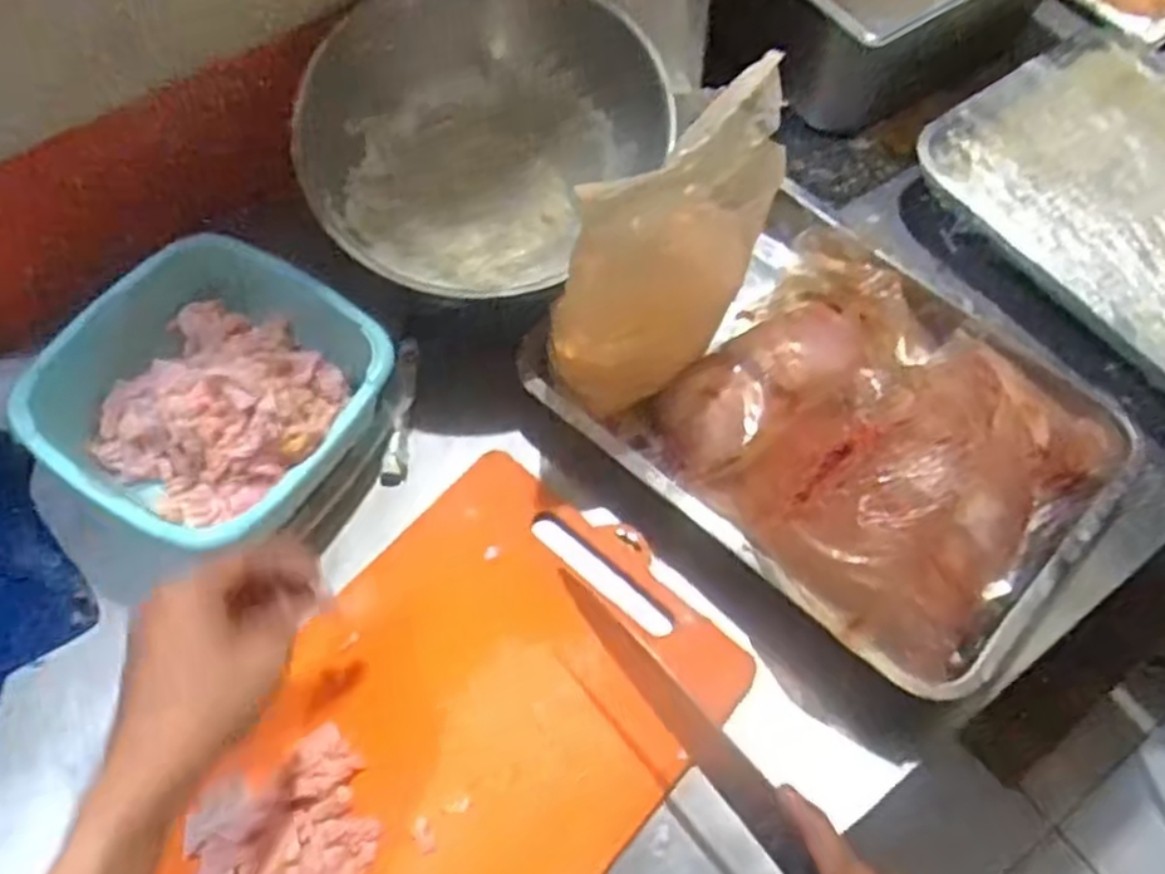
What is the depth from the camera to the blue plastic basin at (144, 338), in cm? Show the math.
Edges: (304, 271), (108, 515)
Real size across the view ≈ 21.8 cm
Size in pixels = sqrt((304 - 108)^2 + (515 - 271)^2) = 313 px
Focal length ≈ 890 px
Depth = focal length * real size / size in pixels = 890 * 21.8 / 313 = 62.0 cm
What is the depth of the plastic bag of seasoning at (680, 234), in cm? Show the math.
Edges: (760, 60), (619, 414)
Real size across the view ≈ 24.7 cm
Size in pixels = sqrt((760 - 619)^2 + (414 - 60)^2) = 381 px
Depth = focal length * real size / size in pixels = 890 * 24.7 / 381 = 57.7 cm
